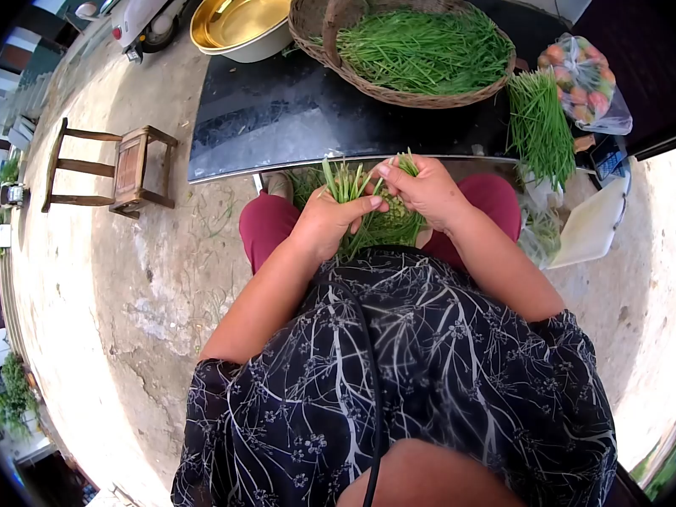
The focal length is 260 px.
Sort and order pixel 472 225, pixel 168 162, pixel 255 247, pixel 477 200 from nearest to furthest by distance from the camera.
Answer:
pixel 472 225 < pixel 477 200 < pixel 255 247 < pixel 168 162

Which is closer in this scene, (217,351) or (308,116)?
(217,351)

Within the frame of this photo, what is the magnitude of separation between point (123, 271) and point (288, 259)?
148.9cm

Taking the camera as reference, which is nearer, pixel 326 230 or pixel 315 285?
pixel 326 230

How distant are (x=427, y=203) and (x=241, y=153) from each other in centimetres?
44.8

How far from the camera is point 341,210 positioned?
300 mm

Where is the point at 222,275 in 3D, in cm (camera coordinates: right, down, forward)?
(-50.4, 9.5, 105.8)

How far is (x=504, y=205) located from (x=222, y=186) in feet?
3.432

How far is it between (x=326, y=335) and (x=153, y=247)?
133.7cm

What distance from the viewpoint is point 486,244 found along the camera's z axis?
260 mm

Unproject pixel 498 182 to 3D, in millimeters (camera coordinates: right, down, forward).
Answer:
(308, -135, 416)

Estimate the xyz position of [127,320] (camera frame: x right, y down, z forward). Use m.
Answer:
(-1.317, 0.418, 1.185)

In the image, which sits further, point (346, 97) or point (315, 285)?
point (346, 97)

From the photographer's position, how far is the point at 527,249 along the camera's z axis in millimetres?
742

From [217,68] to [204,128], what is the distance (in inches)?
8.20

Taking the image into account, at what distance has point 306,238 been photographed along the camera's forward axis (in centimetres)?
30.0

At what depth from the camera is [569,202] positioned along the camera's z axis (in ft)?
2.544

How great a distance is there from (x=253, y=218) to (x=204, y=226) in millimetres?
733

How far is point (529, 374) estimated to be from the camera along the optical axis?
155 mm

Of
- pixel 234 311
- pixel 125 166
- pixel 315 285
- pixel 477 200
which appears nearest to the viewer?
pixel 234 311

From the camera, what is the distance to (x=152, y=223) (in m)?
1.116

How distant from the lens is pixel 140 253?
3.682 feet

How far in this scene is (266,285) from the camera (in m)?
0.296
